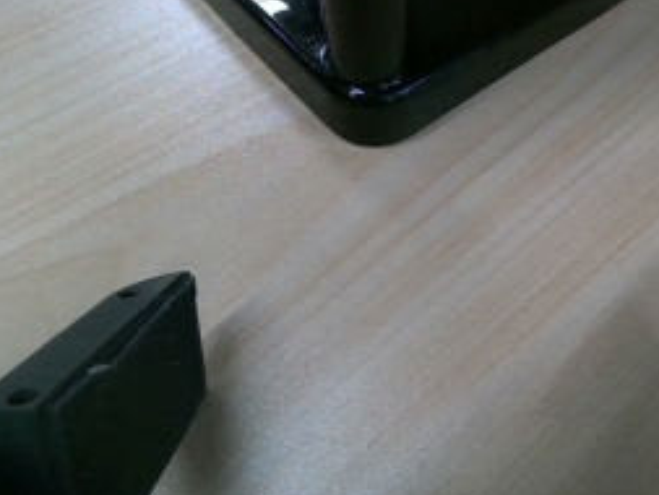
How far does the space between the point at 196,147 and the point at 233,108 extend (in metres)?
0.013

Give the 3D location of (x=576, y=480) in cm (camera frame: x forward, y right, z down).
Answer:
(8.7, 4.1, 3.8)

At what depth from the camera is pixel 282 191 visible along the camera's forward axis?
12.0 centimetres

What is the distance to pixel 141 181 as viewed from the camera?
0.411ft

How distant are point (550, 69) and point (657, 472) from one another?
0.299 ft

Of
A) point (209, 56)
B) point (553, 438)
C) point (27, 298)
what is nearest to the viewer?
point (553, 438)

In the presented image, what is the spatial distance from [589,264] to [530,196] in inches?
0.74

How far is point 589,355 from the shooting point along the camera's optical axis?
0.318 feet

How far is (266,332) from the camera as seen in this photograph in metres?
0.106

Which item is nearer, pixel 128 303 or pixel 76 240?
pixel 128 303

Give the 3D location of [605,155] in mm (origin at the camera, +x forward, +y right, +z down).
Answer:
(117, 60, -20)

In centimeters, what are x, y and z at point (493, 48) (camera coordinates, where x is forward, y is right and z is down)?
(12.0, 3.6, -4.3)

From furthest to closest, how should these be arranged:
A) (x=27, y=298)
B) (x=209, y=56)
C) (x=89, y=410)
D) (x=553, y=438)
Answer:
(x=209, y=56) > (x=27, y=298) > (x=553, y=438) > (x=89, y=410)

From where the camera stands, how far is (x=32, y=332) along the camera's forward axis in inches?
4.37

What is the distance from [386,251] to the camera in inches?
4.37

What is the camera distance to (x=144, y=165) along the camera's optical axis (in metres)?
0.127

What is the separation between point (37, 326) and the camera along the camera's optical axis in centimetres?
11.1

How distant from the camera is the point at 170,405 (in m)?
0.080

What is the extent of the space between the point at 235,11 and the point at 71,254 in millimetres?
66

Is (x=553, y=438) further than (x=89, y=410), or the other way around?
(x=553, y=438)

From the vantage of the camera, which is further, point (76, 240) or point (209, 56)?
point (209, 56)
